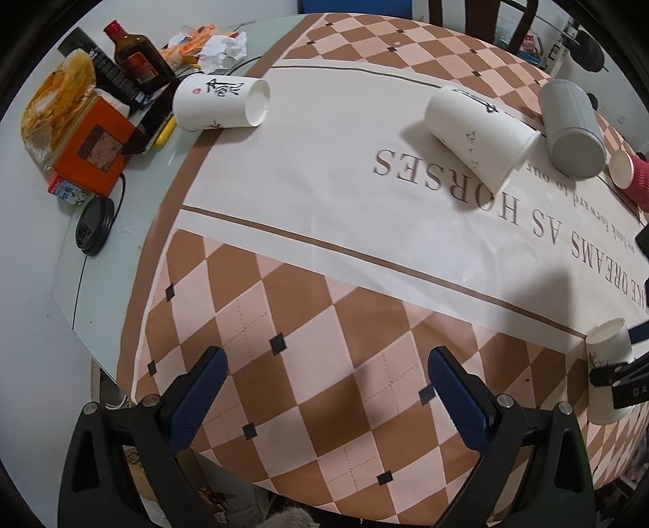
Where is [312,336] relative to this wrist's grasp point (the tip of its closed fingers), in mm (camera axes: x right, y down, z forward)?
(-10, 10, 48)

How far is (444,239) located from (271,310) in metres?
0.145

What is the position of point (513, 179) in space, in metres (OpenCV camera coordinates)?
(0.180, -0.092, 0.176)

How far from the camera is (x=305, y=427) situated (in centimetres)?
16.6

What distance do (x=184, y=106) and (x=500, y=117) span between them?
0.282m

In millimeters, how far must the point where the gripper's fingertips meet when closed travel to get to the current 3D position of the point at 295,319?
56

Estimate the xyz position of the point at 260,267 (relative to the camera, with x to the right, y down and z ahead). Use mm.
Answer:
(-52, -6, 193)

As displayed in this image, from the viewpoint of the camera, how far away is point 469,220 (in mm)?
176

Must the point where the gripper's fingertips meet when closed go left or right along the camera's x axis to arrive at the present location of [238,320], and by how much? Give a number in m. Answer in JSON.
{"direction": "left", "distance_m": 0.070}

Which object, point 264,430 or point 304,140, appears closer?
point 264,430

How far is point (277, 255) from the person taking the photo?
19.3 cm

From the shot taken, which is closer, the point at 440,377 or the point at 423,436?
the point at 440,377

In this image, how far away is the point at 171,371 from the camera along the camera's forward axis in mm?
188

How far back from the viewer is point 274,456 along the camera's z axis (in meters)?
0.163

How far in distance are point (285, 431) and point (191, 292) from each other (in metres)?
0.142

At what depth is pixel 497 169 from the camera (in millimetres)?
136

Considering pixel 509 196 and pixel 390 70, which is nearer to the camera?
pixel 509 196

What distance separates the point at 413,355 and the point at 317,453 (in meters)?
0.109

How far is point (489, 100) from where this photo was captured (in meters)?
0.193

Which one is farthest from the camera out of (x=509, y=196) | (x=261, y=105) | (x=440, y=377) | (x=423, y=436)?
(x=261, y=105)

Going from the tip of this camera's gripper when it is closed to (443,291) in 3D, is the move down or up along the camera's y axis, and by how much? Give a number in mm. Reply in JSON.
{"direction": "up", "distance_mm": 23}

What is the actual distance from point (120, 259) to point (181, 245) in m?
0.114

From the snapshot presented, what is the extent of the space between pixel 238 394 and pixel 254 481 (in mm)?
90

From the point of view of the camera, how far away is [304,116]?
21.6 centimetres

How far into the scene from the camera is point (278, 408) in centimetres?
17.1

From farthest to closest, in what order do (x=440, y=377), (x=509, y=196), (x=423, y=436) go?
(x=509, y=196) > (x=423, y=436) > (x=440, y=377)

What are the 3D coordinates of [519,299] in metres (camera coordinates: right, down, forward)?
(0.160, 0.020, 0.159)
